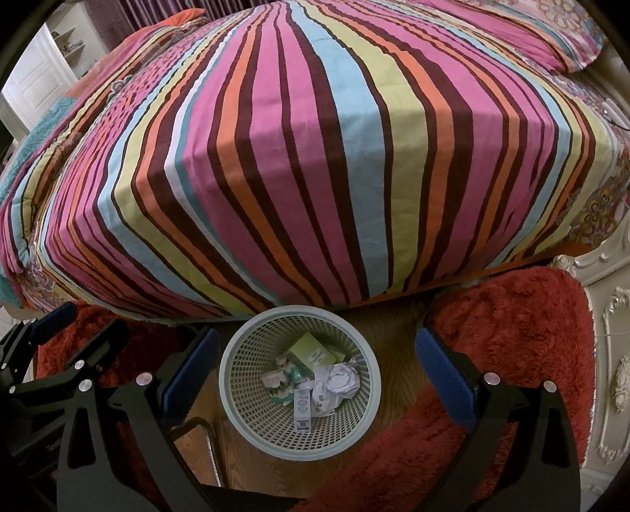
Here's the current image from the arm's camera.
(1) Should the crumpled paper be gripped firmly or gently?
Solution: Gently
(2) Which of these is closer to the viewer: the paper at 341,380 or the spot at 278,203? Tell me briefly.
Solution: The spot at 278,203 is closer to the camera.
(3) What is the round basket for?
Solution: It is normally used for collecting rubbish.
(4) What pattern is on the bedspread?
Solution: It has stripes in pink, orange, brown, blue and yellow-green.
